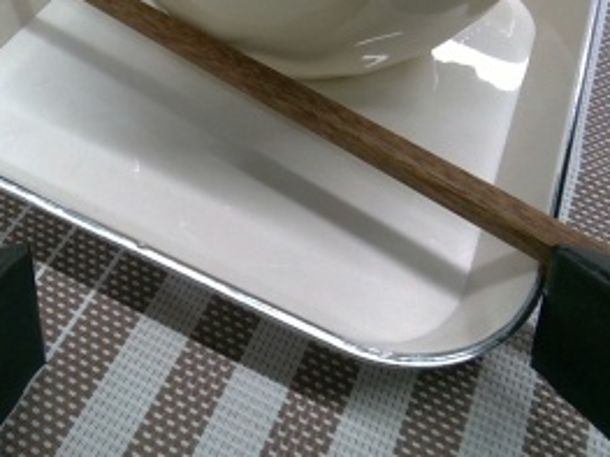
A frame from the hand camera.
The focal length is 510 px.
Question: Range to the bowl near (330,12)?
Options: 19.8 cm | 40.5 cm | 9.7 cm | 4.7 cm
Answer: 9.7 cm

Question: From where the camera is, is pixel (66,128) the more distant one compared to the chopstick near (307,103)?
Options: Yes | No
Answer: Yes

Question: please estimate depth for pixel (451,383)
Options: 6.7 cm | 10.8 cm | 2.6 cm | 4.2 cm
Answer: 10.8 cm

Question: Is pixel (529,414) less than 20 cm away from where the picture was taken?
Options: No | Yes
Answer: Yes

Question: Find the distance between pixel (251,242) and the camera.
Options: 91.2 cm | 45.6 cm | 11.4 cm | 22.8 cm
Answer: 11.4 cm

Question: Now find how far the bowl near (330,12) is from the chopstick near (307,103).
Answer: 1.7 cm

